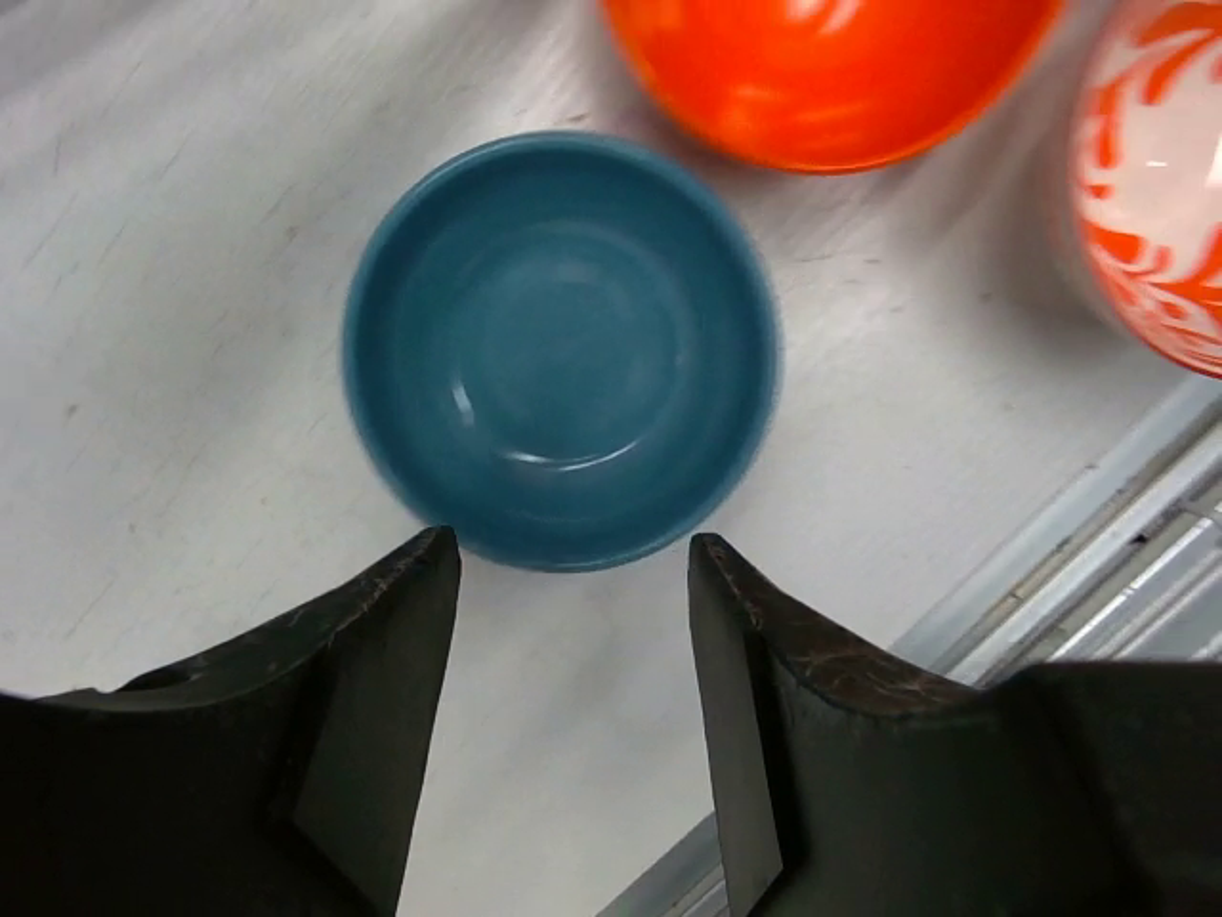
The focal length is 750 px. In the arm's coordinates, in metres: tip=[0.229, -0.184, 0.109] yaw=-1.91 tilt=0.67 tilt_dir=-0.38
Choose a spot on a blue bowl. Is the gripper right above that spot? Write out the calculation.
Blue bowl: pixel (560, 348)
Spot straight below the gripper: (571, 452)
Offset right in the image ≈ -0.003 m
Offset up in the image ≈ 0.034 m
Image right, in the arm's axes = (cos(yaw), sin(yaw)) = (cos(-1.91), sin(-1.91)) = (-0.333, -0.943)
Image up, in the arm's axes = (-sin(yaw), cos(yaw)) = (0.943, -0.333)
Move = offset right × image right + offset up × image up = -0.003 × (-0.333, -0.943) + 0.034 × (0.943, -0.333) = (0.033, -0.008) m
Target = tip + move = (0.229, -0.184) + (0.033, -0.008) = (0.262, -0.192) m
Distance to move = √(0.033² + (-0.008)²) = 0.034 m
Lined up (within 0.02 m)? 0.034 ≥ 0.02, so no
